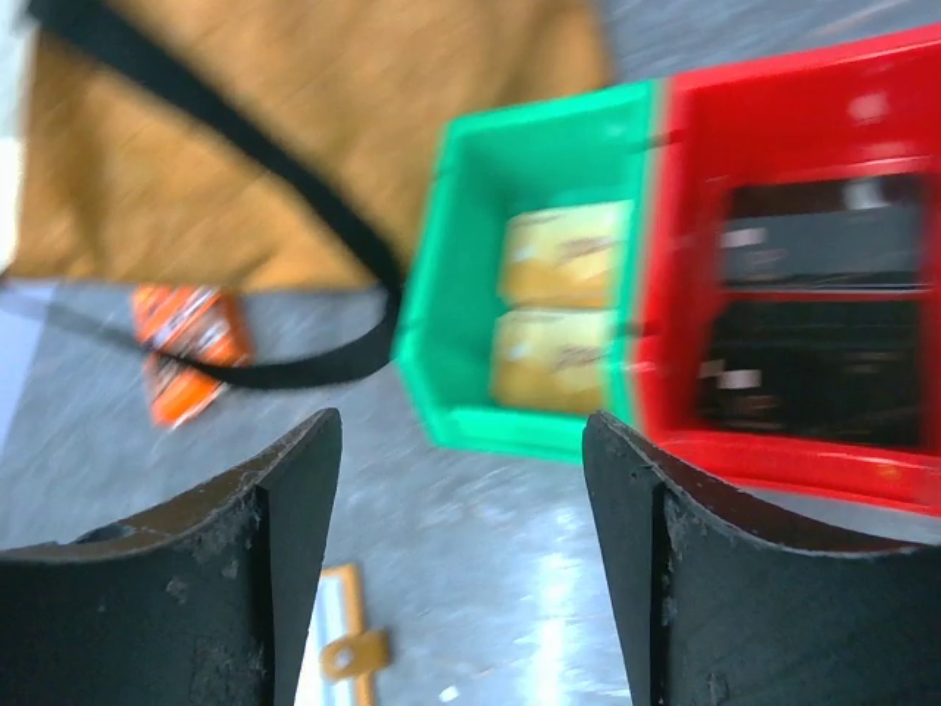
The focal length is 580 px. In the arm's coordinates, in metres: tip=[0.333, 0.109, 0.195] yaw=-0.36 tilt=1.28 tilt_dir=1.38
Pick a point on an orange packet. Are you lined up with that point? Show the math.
Orange packet: pixel (197, 322)
Going straight down, the gripper lands at: (633, 492)
Offset right in the picture: about -0.347 m
Offset up in the picture: about 0.164 m
Picture right, in the arm's axes = (cos(yaw), sin(yaw)) = (cos(-0.36), sin(-0.36)) = (0.936, -0.352)
Picture up, in the arm's axes = (-sin(yaw), cos(yaw)) = (0.352, 0.936)
Move = offset right * picture right + offset up * picture up = -0.347 * (0.936, -0.352) + 0.164 * (0.352, 0.936) = (-0.267, 0.276) m
New position = tip + move = (0.333, 0.109) + (-0.267, 0.276) = (0.066, 0.385) m
Distance to move = sqrt((-0.267)^2 + 0.276^2) = 0.384 m
Lined up (within 0.02 m)? 0.384 >= 0.02, so no
